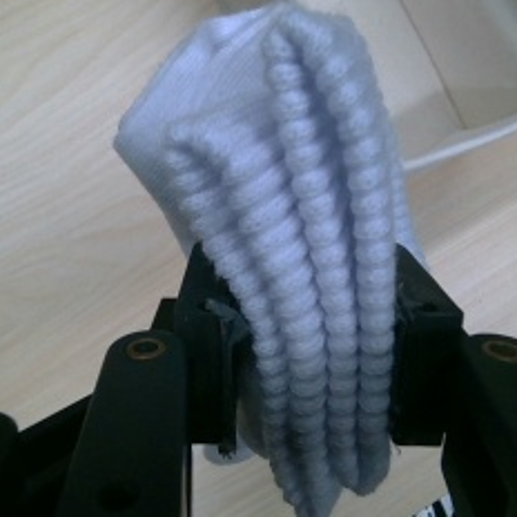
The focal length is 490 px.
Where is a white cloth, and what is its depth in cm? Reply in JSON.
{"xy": [259, 150], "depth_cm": 8.1}
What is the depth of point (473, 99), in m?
0.289
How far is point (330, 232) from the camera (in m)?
0.080
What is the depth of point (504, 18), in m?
0.236
